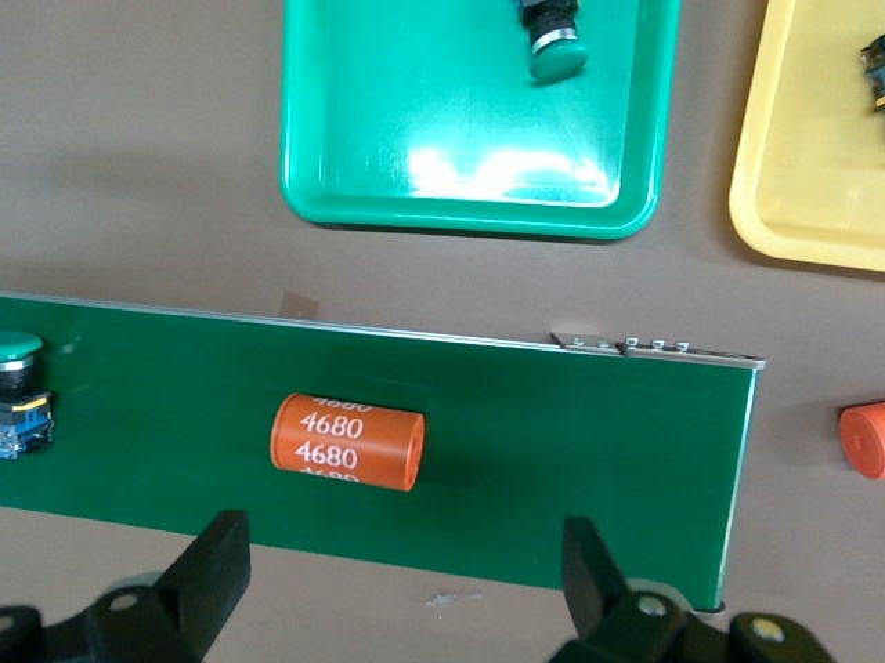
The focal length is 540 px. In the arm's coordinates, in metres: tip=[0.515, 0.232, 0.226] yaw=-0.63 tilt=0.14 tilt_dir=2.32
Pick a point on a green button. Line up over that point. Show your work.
Green button: at (563, 58)
Going straight down, the gripper lands at: (462, 408)
Gap right in the image ≈ 0.062 m
Gap up in the image ≈ 0.215 m
Image right, in the arm's axes = (cos(yaw), sin(yaw)) = (cos(-0.63), sin(-0.63)) = (0.808, -0.589)
Image up, in the arm's axes = (-sin(yaw), cos(yaw)) = (0.589, 0.808)
Move = gap right · image right + gap up · image up = 0.062 · (0.808, -0.589) + 0.215 · (0.589, 0.808) = (0.177, 0.137) m
Target = tip + move = (0.515, 0.232) + (0.177, 0.137) = (0.692, 0.369) m
Length of the move = √(0.177² + 0.137²) = 0.224 m
Lined up to begin with (within 0.02 m)? 0.224 ≥ 0.02, so no
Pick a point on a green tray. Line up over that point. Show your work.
Green tray: at (419, 123)
Going straight down, the gripper lands at: (462, 408)
Gap right in the image ≈ -0.034 m
Gap up in the image ≈ 0.188 m
Image right, in the arm's axes = (cos(yaw), sin(yaw)) = (cos(-0.63), sin(-0.63)) = (0.808, -0.589)
Image up, in the arm's axes = (-sin(yaw), cos(yaw)) = (0.589, 0.808)
Move = gap right · image right + gap up · image up = -0.034 · (0.808, -0.589) + 0.188 · (0.589, 0.808) = (0.083, 0.172) m
Target = tip + move = (0.515, 0.232) + (0.083, 0.172) = (0.598, 0.404) m
Length of the move = √(0.083² + 0.172²) = 0.191 m
Lined up to begin with (within 0.02 m)? 0.191 ≥ 0.02, so no
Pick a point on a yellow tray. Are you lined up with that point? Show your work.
Yellow tray: at (806, 200)
Going straight down, the gripper lands at: (462, 408)
Gap right in the image ≈ 0.221 m
Gap up in the image ≈ 0.126 m
Image right, in the arm's axes = (cos(yaw), sin(yaw)) = (cos(-0.63), sin(-0.63)) = (0.808, -0.589)
Image up, in the arm's axes = (-sin(yaw), cos(yaw)) = (0.589, 0.808)
Move = gap right · image right + gap up · image up = 0.221 · (0.808, -0.589) + 0.126 · (0.589, 0.808) = (0.253, -0.028) m
Target = tip + move = (0.515, 0.232) + (0.253, -0.028) = (0.768, 0.204) m
Length of the move = √(0.253² + (-0.028)²) = 0.255 m
Lined up (within 0.02 m)? 0.255 ≥ 0.02, so no
